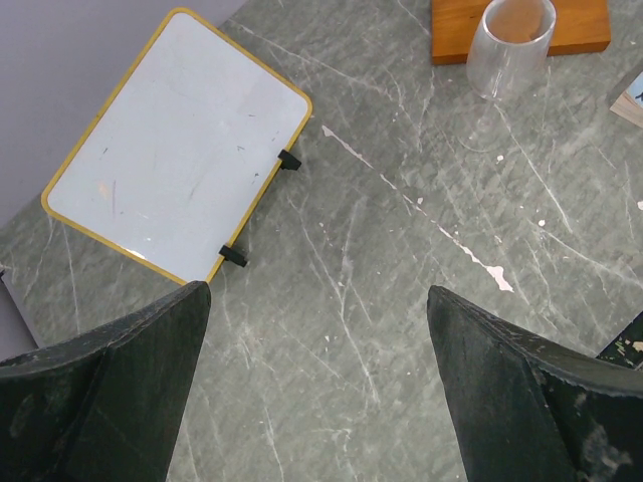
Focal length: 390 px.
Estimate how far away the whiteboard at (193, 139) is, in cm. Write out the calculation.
Actual span ≈ 29.5 cm
Opposite edges: (117, 249), (252, 57)
Apparent span = sqrt((252 - 117)^2 + (249 - 57)^2) = 235 px
Depth = focal length * actual span / apparent span = 390 * 29.5 / 235 = 49.0 cm
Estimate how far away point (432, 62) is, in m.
0.542
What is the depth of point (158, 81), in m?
0.474
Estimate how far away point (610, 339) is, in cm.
41.0
